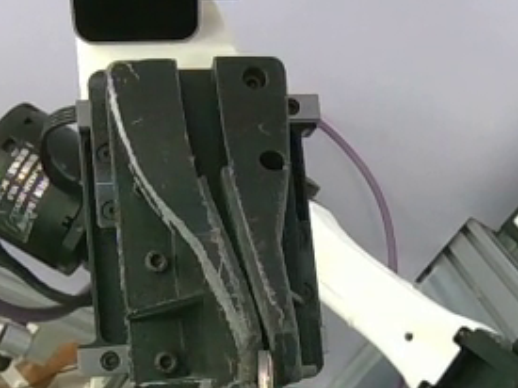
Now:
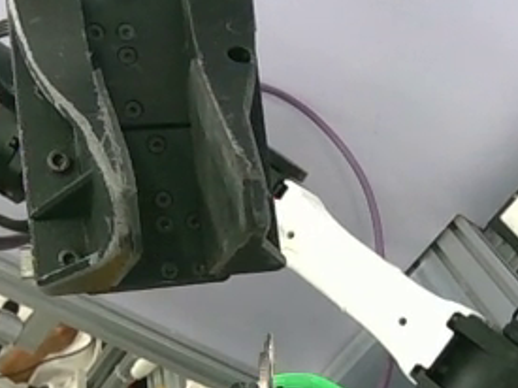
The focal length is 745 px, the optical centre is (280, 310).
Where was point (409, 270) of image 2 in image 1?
[420, 277]
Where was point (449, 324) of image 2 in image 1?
[455, 339]
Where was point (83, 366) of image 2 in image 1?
hidden
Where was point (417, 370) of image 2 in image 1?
[423, 386]
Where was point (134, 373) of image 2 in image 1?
hidden
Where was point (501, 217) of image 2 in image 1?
[515, 220]
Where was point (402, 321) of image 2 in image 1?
[408, 336]
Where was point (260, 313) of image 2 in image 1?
hidden
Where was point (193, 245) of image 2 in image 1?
moved
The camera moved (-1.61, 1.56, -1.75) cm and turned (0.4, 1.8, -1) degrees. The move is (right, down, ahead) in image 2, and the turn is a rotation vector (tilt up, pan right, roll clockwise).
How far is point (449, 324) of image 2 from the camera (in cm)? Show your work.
Match in image 1: (455, 339)
Lens distortion: small
With the camera's turn undone = (455, 339) rotated by (-0.4, -1.8, 1) degrees = (430, 347)
Parallax in y = 347 - 324 = 23 px
Pixels from centre = 347 - 310 = 37 px
Depth = (focal length · move down - pixels from centre · move ahead) / parallax = (745 · 1.56 - 37 · (-1.75)) / 23 = (1162.2 - (-64.75)) / 23 = 1226.95 / 23 = 53.3 cm
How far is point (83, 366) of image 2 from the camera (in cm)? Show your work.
Match in image 1: hidden, so can't triangulate
Depth ≈ 144.3 cm
